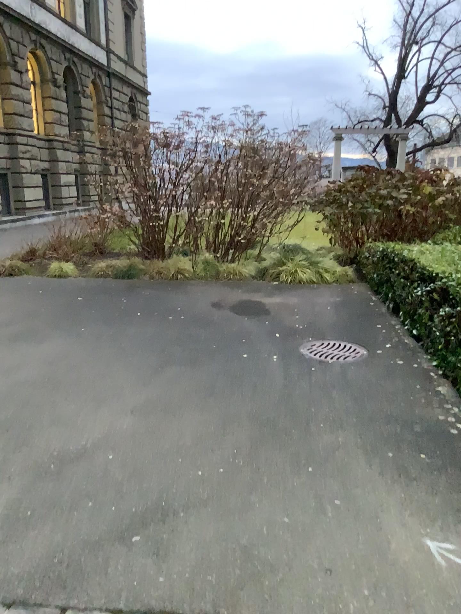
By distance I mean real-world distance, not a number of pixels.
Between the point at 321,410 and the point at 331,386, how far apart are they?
0.46 m

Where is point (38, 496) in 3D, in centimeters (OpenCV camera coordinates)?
(-95, 97, 253)

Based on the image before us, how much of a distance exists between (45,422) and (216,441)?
1124 millimetres

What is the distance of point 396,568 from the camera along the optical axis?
2.07 metres

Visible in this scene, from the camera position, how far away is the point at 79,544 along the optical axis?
2.19 m

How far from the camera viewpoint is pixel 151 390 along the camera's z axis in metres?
3.83

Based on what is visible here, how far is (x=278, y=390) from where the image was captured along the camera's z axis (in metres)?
3.88

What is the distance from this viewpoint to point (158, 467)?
2.81 m

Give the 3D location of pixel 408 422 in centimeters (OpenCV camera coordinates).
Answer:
(117, 80, 335)

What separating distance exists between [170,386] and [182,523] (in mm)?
1644

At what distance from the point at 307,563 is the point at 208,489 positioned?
678mm

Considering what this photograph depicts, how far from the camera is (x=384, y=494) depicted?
257 cm

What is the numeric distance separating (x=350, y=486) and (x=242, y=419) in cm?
95

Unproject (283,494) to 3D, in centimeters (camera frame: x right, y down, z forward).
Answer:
(27, 98, 257)

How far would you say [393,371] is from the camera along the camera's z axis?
167 inches

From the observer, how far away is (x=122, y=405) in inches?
141

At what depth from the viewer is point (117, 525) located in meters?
2.32
